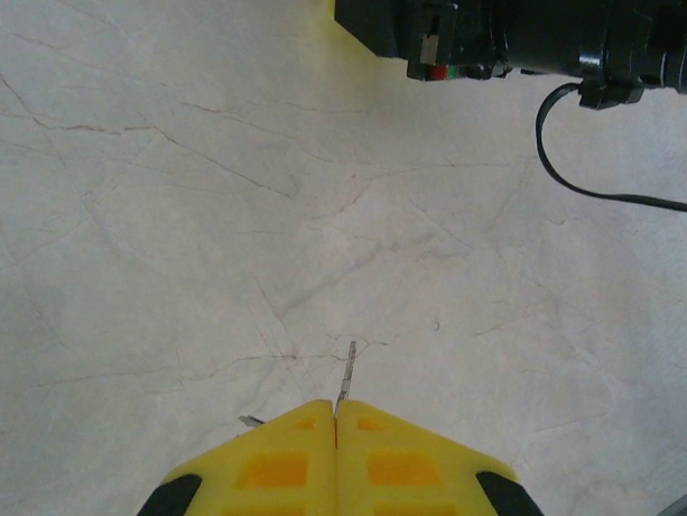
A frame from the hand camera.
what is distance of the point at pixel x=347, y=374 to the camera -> 19.3 cm
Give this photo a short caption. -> Robot gripper over a veined, pale surface
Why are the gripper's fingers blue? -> The gripper's fingers are actually yellow, with black parts at the sides.
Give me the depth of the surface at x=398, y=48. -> 17.8 cm
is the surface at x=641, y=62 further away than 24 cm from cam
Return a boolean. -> False
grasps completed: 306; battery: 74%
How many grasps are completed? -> 306 grasps have been completed.
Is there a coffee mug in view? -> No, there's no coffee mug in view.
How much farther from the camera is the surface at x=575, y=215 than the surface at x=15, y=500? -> 22.3 cm
